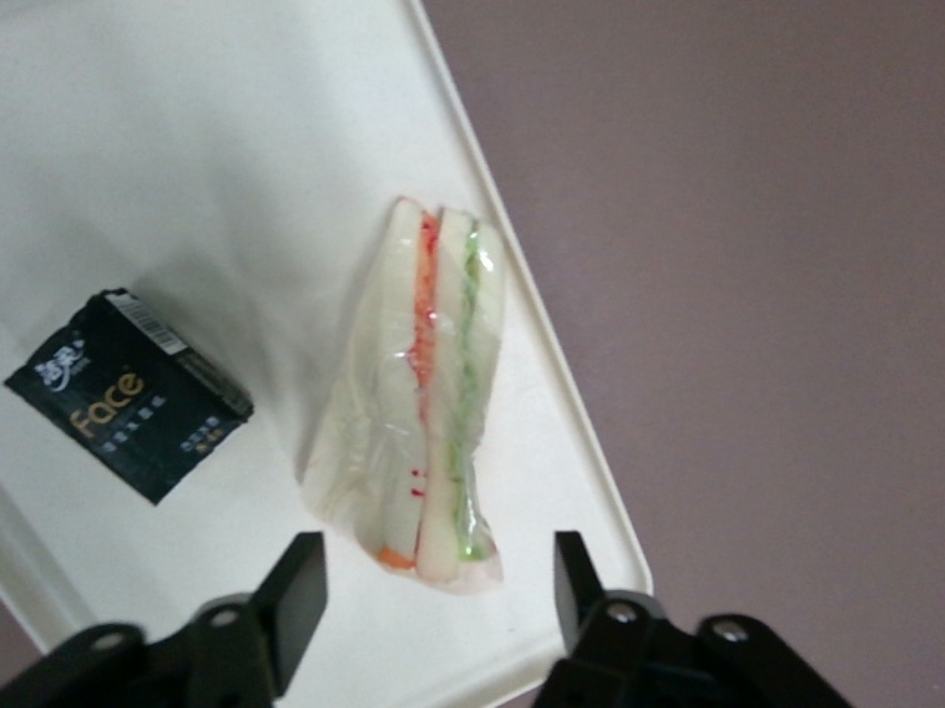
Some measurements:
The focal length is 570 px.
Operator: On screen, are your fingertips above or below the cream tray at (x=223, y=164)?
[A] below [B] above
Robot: A
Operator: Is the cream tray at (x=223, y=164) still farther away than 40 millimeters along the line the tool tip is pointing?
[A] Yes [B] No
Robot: A
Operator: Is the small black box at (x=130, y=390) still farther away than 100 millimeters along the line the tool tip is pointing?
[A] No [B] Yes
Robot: A
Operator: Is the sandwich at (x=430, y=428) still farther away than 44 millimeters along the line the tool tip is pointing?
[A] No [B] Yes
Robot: B
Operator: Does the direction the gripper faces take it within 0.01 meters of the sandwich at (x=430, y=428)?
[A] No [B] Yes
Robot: A
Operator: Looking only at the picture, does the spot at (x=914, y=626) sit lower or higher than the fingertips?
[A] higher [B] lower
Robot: B
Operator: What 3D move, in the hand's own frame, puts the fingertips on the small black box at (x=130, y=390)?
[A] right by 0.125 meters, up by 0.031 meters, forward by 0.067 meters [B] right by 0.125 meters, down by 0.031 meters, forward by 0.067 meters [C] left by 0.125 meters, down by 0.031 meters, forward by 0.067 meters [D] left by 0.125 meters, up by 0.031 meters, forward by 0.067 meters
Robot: D
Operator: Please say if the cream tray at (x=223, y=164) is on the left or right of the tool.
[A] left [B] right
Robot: A
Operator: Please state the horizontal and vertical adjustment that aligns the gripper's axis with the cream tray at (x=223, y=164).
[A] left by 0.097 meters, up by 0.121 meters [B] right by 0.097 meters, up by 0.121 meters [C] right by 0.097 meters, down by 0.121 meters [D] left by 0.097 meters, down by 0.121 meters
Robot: A
